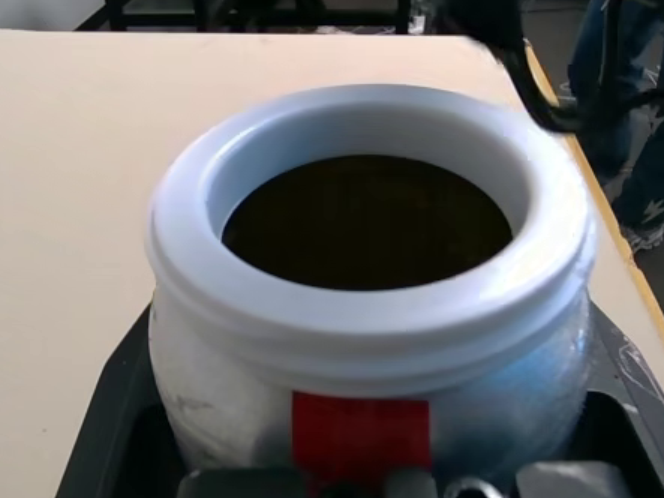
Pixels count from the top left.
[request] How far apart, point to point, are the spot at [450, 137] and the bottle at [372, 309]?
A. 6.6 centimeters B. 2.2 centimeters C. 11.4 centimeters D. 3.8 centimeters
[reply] D
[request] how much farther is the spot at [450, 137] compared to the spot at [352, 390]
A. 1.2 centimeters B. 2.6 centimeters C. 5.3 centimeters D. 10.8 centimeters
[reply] B
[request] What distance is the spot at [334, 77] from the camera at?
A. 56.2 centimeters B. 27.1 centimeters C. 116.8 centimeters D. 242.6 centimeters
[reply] A
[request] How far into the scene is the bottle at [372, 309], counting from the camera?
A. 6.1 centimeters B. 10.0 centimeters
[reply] A
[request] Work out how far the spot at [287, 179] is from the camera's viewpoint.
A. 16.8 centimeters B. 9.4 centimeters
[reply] B
